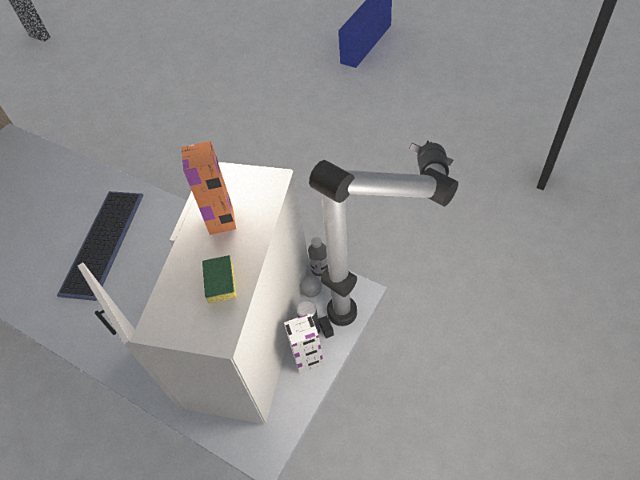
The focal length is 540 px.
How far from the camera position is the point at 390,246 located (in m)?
2.45

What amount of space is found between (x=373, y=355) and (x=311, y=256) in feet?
2.38

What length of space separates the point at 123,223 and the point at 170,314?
0.80 m

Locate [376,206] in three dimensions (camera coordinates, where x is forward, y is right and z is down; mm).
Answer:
(2592, 271, -163)

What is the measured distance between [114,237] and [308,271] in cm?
67.0

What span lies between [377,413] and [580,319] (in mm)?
904

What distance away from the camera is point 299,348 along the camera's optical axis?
1.37 m

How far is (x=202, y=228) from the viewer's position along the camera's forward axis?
1.28 meters

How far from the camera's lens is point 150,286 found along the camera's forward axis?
1.70 metres

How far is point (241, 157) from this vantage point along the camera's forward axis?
286.4 cm

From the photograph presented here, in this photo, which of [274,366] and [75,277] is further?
[75,277]

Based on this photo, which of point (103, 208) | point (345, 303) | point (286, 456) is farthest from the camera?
point (103, 208)

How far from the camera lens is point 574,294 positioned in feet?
7.31

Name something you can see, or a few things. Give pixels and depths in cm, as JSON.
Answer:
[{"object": "block", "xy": [326, 326], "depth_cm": 151.9}, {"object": "bottle", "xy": [318, 256], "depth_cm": 158.4}, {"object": "box", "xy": [208, 186], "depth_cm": 114.5}, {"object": "sponge", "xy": [218, 279], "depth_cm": 115.7}]

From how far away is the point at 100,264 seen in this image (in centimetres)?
174.2

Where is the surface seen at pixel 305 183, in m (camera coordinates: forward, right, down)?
(2.715, -0.074, -0.283)

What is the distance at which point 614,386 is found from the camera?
199.3 cm

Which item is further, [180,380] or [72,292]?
[72,292]
